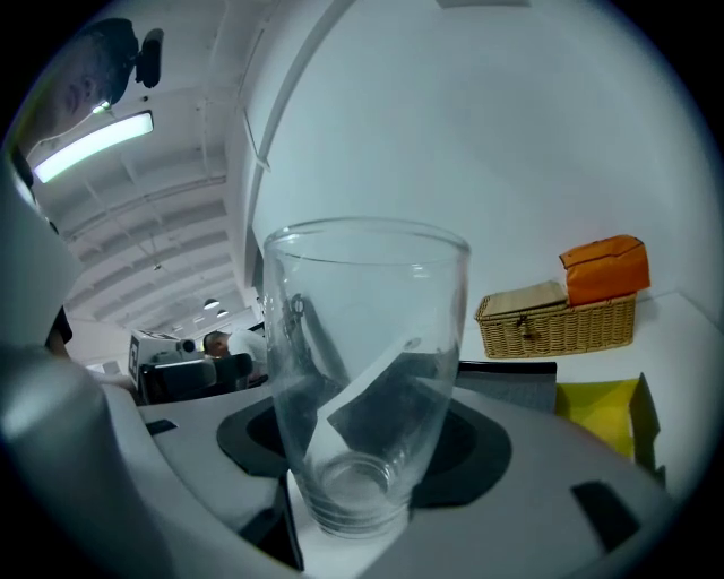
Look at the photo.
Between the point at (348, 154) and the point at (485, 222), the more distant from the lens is the point at (348, 154).
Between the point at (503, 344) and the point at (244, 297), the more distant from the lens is the point at (244, 297).
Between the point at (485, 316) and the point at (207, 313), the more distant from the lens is the point at (207, 313).
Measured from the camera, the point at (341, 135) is 49.5 centimetres away.
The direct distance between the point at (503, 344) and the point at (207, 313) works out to 766.6 centimetres.
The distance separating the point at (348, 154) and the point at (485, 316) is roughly 64.9 centimetres.
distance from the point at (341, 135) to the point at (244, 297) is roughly 689.5 centimetres
